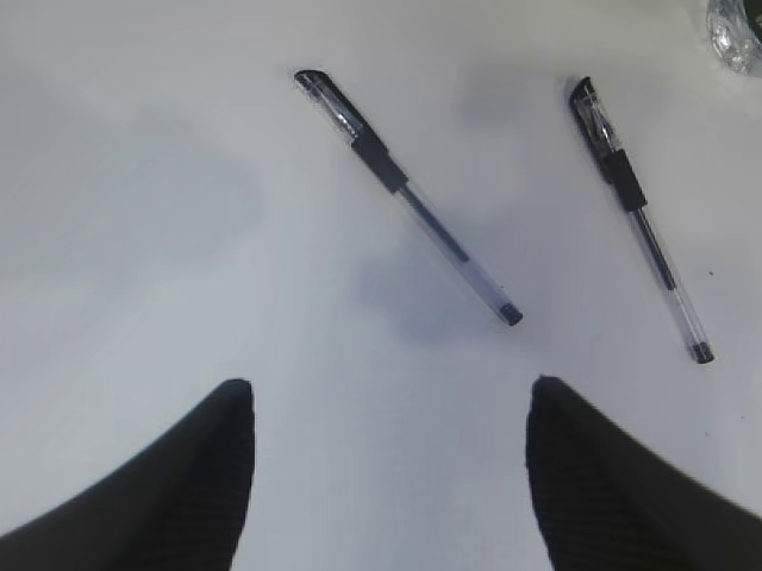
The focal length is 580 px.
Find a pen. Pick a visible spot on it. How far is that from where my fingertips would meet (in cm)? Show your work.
Where the fingertips would meet: pixel (392, 420), depth ≈ 12.0 cm
Pen: pixel (316, 82), depth ≈ 26.1 cm
Forward = object depth - fingertip depth = 26.1 - 12.0 = 14.1 cm
Right of the fingertips ≈ -3.1 cm
Down from the fingertips ≈ -11.4 cm
Distance = sqrt(forward^2 + right^2 + down^2) = sqrt(14.1^2 + (-3.1)^2 + (-11.4)^2) = 18.4 cm
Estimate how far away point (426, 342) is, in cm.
26.9
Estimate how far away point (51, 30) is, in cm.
24.8
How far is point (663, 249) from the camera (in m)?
0.293
